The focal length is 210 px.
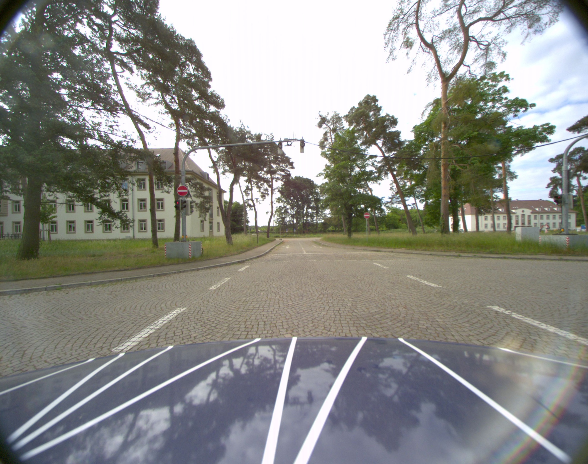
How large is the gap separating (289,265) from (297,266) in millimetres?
508

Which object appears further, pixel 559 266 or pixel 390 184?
pixel 390 184

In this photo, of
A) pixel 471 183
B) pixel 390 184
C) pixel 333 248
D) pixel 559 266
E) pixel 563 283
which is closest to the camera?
pixel 563 283

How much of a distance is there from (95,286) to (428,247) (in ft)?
62.1

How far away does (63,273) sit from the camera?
8.17 metres

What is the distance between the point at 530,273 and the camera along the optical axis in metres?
7.93

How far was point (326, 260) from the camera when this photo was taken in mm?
12142

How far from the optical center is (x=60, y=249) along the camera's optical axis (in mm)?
15341

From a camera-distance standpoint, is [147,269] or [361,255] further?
[361,255]

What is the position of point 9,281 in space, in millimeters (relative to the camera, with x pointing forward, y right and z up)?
(7159, -9889, -1639)

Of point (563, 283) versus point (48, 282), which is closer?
point (563, 283)

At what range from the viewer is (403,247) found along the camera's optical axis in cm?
1664

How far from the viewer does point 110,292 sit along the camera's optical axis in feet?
20.8

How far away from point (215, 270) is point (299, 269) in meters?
4.15

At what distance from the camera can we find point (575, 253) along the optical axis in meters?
11.3

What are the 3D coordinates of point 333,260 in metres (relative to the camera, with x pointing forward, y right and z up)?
(12.01, 2.25, -1.54)

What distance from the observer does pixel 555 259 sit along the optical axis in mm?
10955

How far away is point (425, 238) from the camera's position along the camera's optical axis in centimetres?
1660

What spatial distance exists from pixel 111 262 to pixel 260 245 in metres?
13.9

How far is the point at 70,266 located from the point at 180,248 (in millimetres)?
4667

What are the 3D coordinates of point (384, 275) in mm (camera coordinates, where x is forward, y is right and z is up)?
(7833, 3400, -1545)

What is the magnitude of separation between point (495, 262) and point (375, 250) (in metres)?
7.43

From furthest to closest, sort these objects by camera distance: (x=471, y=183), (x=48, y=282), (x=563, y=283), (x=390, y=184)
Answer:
(x=390, y=184) → (x=471, y=183) → (x=48, y=282) → (x=563, y=283)
